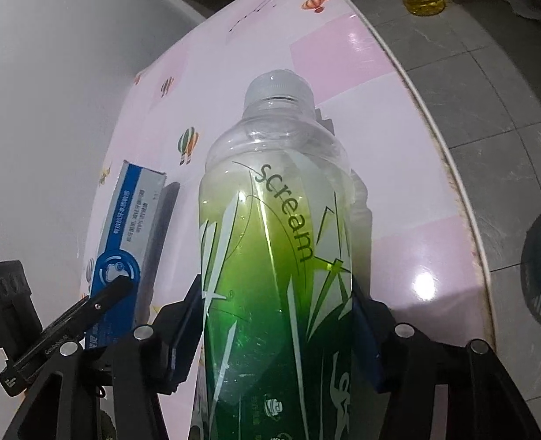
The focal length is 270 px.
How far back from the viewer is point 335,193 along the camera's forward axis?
0.097m

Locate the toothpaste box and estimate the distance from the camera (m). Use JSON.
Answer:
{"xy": [129, 239], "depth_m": 0.224}

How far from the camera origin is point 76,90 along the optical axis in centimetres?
51.2

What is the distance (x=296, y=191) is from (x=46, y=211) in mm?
592

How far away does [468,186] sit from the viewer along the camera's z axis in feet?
1.564

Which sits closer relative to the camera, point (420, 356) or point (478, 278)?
point (420, 356)

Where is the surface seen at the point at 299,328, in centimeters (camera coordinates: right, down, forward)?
(0.9, 3.3, 7.8)

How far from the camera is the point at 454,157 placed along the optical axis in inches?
20.12

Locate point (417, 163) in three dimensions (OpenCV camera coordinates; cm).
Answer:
(7.5, -2.8, 12.1)

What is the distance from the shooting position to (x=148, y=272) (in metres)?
0.256

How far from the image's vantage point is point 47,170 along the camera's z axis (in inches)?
17.41

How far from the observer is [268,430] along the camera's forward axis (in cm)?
6.4

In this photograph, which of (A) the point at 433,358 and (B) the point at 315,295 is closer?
(A) the point at 433,358

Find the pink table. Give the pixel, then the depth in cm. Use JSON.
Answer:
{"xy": [403, 239], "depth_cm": 11.7}

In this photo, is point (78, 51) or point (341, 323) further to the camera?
point (78, 51)

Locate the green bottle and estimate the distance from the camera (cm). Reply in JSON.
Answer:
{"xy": [275, 275], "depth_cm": 8.1}

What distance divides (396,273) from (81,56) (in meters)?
0.863

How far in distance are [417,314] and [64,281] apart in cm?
59.8

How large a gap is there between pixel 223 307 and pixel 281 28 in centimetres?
28.5

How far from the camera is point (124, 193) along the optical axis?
0.727 feet
